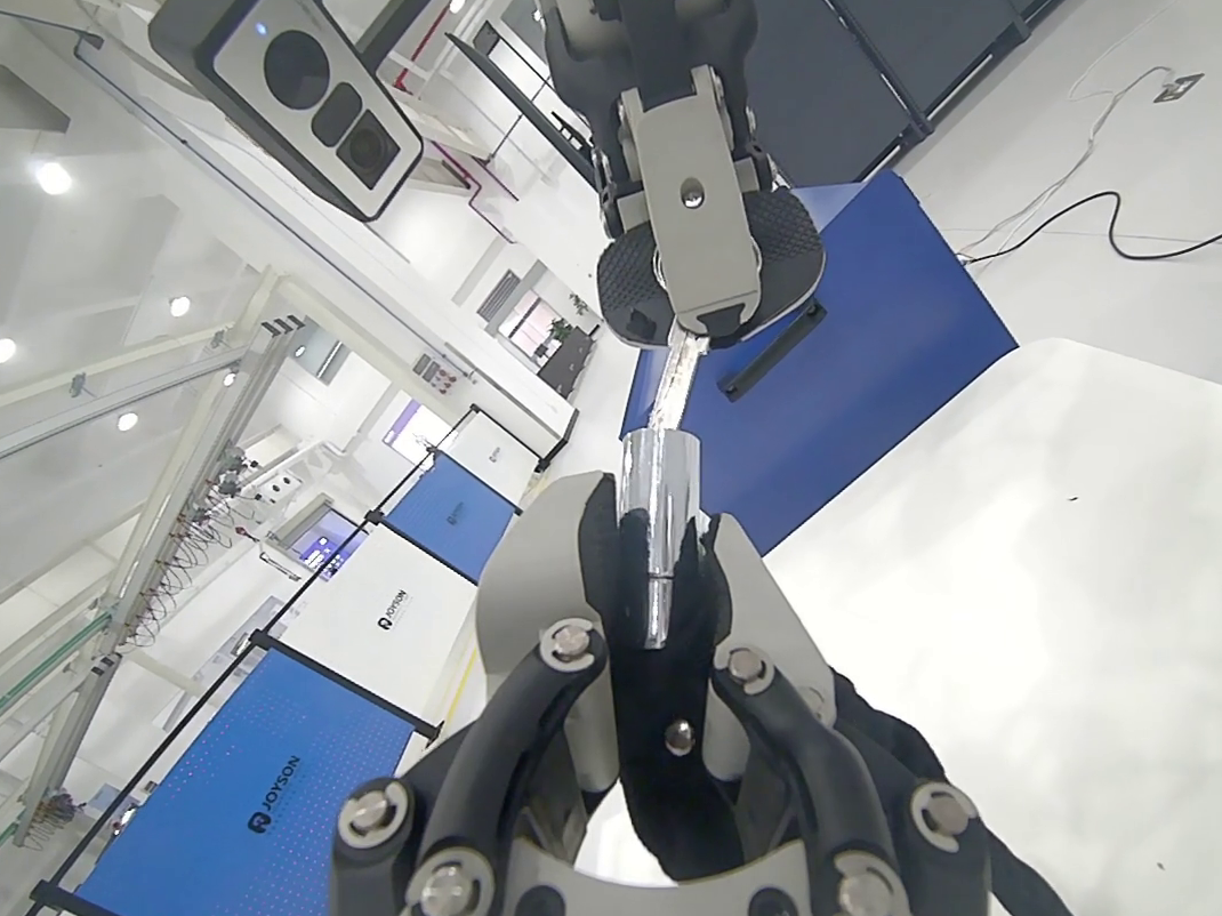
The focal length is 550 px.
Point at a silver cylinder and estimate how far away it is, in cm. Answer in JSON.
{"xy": [662, 458], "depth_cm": 12.4}
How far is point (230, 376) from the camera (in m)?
5.118
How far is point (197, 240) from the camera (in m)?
4.619
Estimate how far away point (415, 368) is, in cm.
566.5
